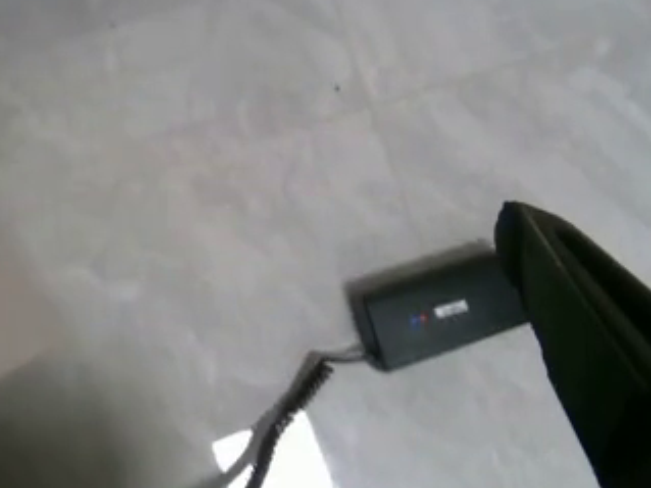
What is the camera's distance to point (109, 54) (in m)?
0.730

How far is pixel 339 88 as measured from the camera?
816 mm

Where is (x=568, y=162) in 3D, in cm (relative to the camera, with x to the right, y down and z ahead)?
(29.1, -10.1, 88.4)

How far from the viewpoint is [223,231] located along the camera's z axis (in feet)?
2.517

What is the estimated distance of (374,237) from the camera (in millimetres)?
812

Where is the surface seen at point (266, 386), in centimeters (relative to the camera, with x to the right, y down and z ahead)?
(-7.0, 16.3, 76.6)

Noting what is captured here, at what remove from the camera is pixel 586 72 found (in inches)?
35.70

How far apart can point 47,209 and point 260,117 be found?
0.881 feet

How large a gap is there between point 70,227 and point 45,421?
0.709 feet

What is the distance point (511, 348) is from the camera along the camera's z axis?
2.717ft

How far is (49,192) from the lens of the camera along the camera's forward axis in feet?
2.321

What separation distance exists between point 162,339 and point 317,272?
19.6 centimetres

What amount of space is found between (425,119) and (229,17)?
0.877 feet

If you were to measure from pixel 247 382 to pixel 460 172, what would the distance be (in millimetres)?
360

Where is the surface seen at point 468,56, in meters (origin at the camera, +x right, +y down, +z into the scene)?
(0.171, -0.232, 0.864)

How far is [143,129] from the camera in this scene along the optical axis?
0.743 metres

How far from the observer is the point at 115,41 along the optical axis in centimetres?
73.2

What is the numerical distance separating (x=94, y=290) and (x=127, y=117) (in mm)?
202
